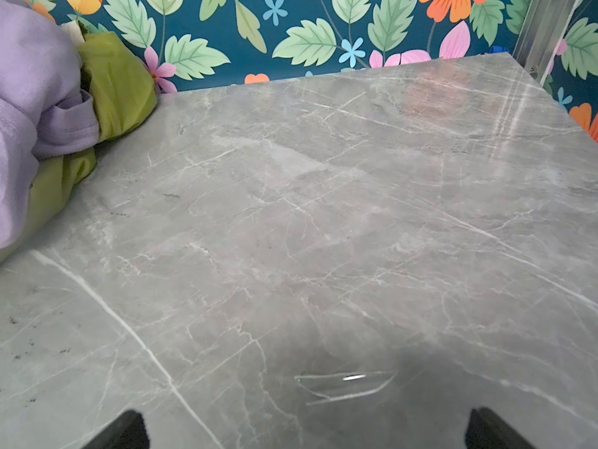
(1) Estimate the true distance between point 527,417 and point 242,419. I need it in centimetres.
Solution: About 14 cm apart.
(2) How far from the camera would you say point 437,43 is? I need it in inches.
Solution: 16 in or so.
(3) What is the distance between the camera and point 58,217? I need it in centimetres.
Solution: About 28 cm from the camera.
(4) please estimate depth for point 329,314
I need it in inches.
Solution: 8 in, roughly.
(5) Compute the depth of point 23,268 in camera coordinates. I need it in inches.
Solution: Approximately 10 in.
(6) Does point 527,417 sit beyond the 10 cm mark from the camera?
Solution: Yes
